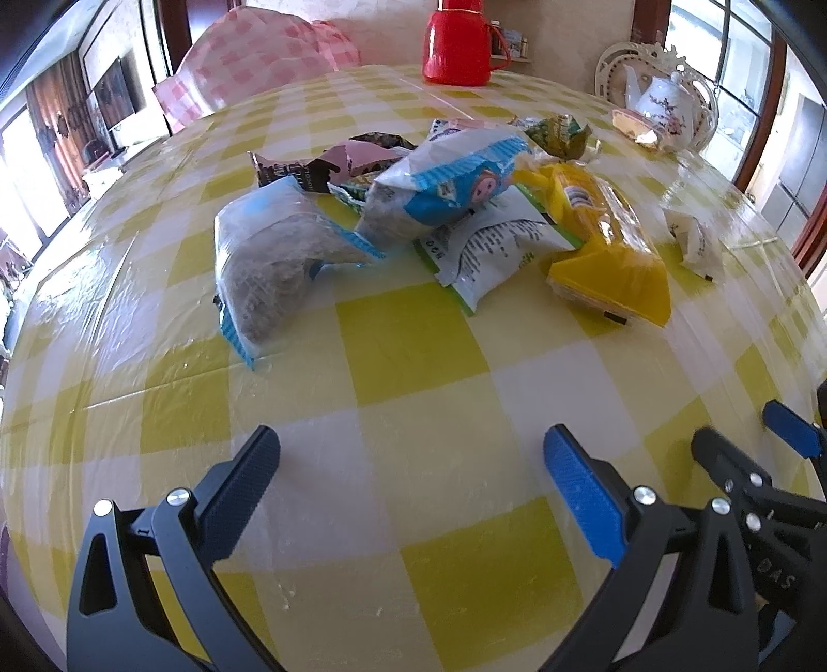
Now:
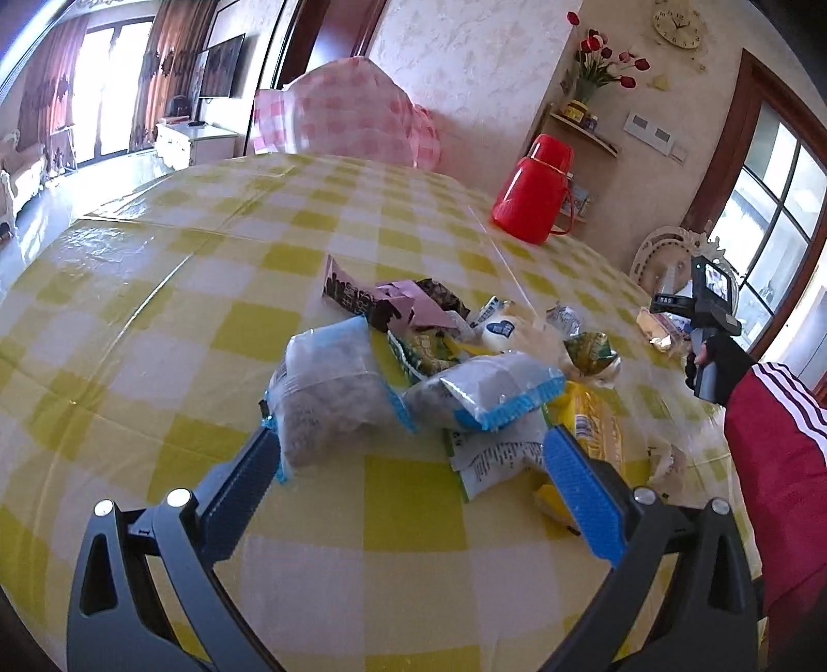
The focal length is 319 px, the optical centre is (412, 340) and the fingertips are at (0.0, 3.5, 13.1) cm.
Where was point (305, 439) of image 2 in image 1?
[252, 303]
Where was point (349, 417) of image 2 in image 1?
[288, 259]
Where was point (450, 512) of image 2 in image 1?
[454, 331]
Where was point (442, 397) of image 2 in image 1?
[387, 200]
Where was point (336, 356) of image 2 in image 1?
[263, 214]
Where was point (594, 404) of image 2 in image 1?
[582, 176]
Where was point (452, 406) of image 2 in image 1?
[400, 203]
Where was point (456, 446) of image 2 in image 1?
[438, 260]
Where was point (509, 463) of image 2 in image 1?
[500, 249]
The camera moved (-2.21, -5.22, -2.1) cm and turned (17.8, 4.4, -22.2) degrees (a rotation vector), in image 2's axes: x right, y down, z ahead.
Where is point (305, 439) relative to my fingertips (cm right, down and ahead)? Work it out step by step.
In image 1: (252, 303)
Lens distortion: too large to triangulate
Estimated depth: about 14.3 cm
Right of the camera: about -5.2 cm
Down from the camera: about 4.8 cm
Offset = (right, down, depth) - fingertips = (-5.2, 4.8, 14.3) - (0.0, 3.5, 13.1) = (-5.2, 1.3, 1.2) cm
Between the fingers? no
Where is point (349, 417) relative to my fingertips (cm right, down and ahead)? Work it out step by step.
In image 1: (288, 259)
Lens distortion: too large to triangulate
Estimated depth: about 15.0 cm
Right of the camera: about -3.1 cm
Down from the camera: about 3.8 cm
Offset = (right, down, depth) - fingertips = (-3.1, 3.8, 15.0) - (0.0, 3.5, 13.1) = (-3.1, 0.3, 1.9) cm
Between the fingers? no
